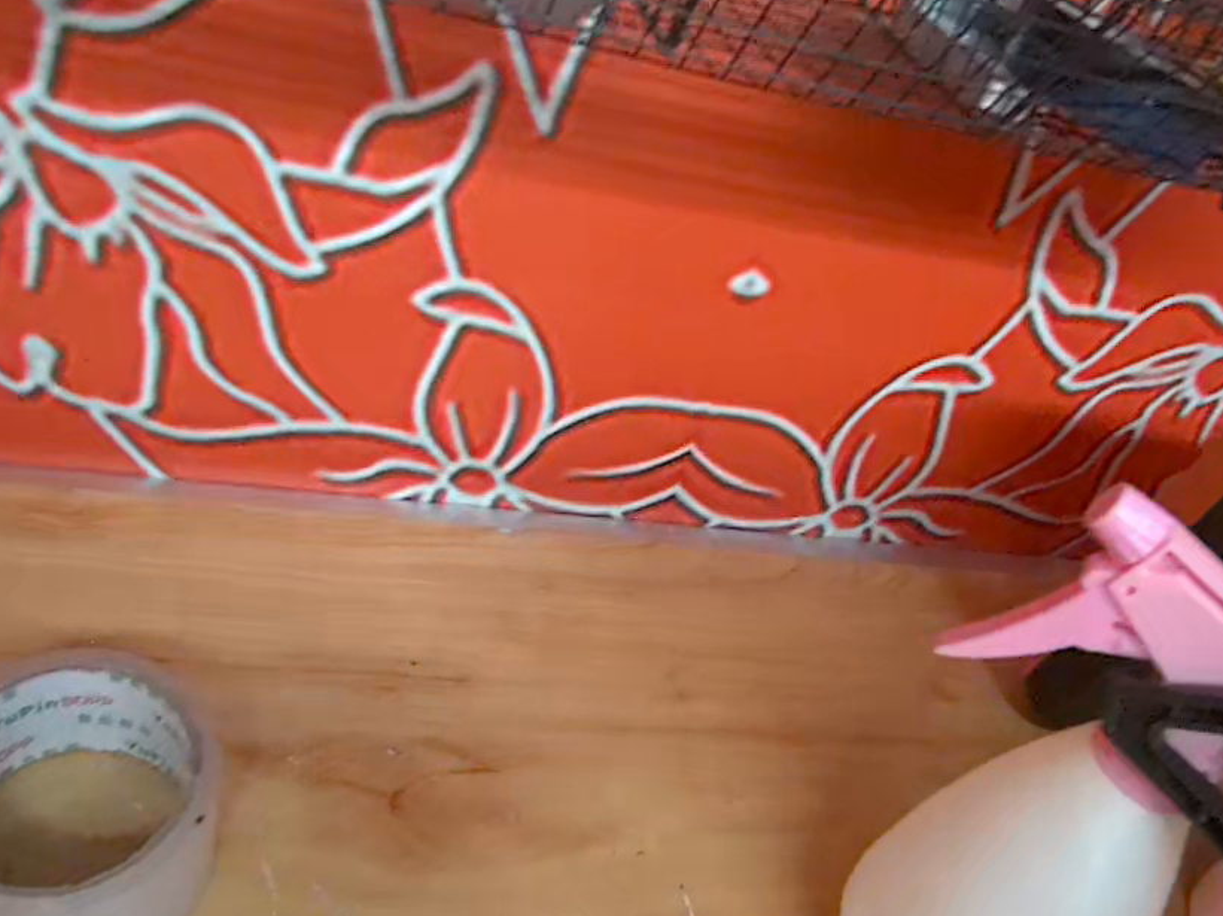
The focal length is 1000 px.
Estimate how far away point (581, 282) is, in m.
0.460
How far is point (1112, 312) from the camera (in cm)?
52.5
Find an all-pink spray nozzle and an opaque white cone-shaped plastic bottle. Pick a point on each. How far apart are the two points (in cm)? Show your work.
All-pink spray nozzle: at (1156, 602), depth ~ 26.3 cm
Opaque white cone-shaped plastic bottle: at (1007, 894), depth ~ 31.4 cm
Difference across the image ~ 9.2 cm
Depth difference = 31.4 - 26.3 = 5.1 cm
Straight-line distance = sqrt(difference across the image**2 + depth difference**2) = sqrt(9.2**2 + 5.1**2) = 10.5 cm
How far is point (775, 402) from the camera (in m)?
0.522
